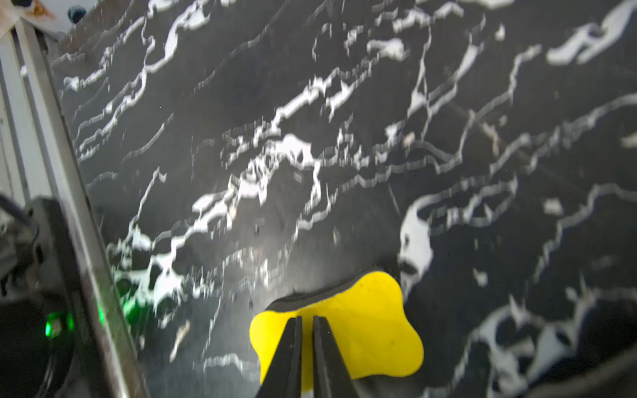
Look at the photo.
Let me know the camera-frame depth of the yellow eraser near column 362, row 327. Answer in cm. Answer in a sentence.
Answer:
The yellow eraser near column 362, row 327 is at a depth of 9.0 centimetres.
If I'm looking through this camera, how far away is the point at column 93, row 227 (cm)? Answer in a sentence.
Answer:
The camera is separated from the point at column 93, row 227 by 16.4 centimetres.
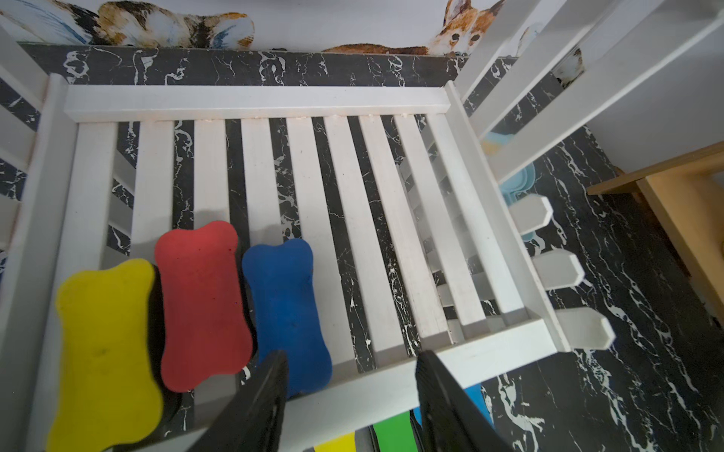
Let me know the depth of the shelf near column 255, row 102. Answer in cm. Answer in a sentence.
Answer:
The shelf near column 255, row 102 is at a depth of 17.8 centimetres.
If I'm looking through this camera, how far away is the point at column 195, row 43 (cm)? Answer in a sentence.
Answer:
The camera is separated from the point at column 195, row 43 by 38.1 centimetres.
